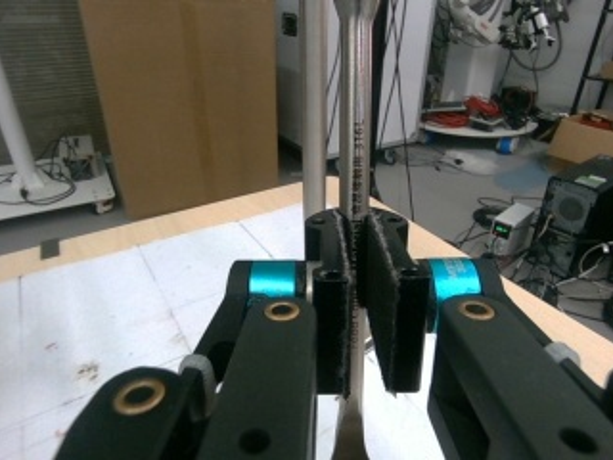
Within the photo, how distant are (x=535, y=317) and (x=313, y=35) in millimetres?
336

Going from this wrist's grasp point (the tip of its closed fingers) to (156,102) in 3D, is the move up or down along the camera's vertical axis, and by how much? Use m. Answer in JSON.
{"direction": "up", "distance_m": 0.521}

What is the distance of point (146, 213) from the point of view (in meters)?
1.869

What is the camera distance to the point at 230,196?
2018 millimetres

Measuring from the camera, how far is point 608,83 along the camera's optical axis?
263.5 cm

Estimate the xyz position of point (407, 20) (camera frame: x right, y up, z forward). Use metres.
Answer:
(0.523, 1.091, 2.148)

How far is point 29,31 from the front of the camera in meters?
1.939

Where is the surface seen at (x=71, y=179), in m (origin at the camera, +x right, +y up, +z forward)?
(-1.100, 0.238, 1.954)

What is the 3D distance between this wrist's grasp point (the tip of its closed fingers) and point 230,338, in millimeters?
46

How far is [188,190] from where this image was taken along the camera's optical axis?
1909 millimetres

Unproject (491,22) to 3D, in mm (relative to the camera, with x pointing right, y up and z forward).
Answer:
(1094, 1230, 2435)

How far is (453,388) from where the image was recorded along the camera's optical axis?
6.9 cm

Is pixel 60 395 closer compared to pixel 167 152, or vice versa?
pixel 60 395

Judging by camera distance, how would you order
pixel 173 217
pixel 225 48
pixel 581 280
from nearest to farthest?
pixel 173 217
pixel 581 280
pixel 225 48

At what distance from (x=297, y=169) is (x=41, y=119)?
132.9 centimetres

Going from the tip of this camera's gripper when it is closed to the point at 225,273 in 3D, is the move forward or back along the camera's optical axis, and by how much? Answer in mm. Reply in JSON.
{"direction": "forward", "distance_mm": 340}

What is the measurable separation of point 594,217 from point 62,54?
94.69 inches

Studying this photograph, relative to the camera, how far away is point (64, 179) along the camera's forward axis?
196.0cm

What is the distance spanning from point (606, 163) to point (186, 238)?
163.6cm

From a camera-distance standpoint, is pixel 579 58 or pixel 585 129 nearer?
pixel 585 129

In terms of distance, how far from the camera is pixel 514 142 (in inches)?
104.58

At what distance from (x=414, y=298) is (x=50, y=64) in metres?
2.463

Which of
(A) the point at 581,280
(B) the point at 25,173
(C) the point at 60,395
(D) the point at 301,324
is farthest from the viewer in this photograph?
(B) the point at 25,173

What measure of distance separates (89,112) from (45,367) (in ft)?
7.218

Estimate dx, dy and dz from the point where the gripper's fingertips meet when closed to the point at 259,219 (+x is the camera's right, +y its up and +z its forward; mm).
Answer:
(-72, 20, 442)

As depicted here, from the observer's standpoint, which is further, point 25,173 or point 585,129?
point 585,129

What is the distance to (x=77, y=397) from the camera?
1.034ft
